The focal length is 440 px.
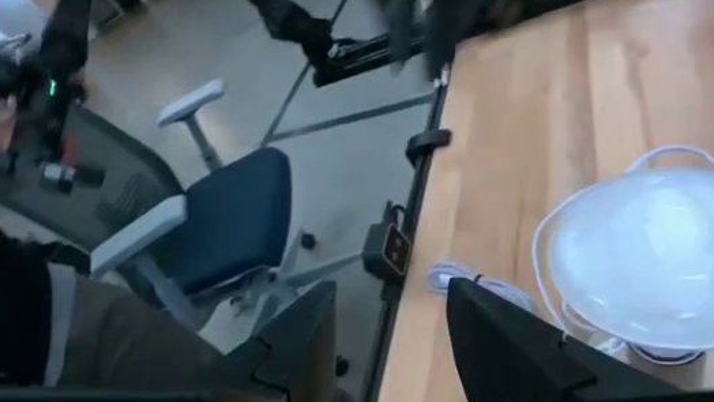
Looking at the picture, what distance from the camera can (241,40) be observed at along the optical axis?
14.194 ft

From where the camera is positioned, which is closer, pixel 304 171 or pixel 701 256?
pixel 701 256

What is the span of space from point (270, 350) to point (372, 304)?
1461 mm

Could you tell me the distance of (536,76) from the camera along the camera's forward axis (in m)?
0.573

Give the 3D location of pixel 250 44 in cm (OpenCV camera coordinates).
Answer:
(-99.3, -144.6, 412.6)

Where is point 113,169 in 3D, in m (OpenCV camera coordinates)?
(-0.747, -0.095, 1.340)

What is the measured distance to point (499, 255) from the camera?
16.83 inches

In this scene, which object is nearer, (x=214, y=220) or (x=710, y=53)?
(x=710, y=53)

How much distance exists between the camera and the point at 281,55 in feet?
11.802

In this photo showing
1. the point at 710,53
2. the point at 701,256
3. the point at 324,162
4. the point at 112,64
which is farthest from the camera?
the point at 112,64

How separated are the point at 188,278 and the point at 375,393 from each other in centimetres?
96.6

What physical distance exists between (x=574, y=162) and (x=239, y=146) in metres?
2.667

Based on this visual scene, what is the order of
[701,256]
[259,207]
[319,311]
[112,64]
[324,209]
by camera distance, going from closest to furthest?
1. [319,311]
2. [701,256]
3. [259,207]
4. [324,209]
5. [112,64]

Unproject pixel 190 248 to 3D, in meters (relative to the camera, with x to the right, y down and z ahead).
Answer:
(-0.506, 0.145, 1.322)

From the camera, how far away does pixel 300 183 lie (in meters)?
2.265

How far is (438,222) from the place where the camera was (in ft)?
1.618

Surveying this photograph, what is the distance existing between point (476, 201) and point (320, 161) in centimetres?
186.8

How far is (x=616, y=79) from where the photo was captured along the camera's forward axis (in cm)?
50.3

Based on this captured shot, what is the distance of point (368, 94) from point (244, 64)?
1.802 m

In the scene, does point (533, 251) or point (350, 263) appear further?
point (350, 263)

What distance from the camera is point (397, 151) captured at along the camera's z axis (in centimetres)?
204.6

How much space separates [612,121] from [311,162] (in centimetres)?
195.4

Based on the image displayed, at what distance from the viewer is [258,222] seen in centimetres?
123.4
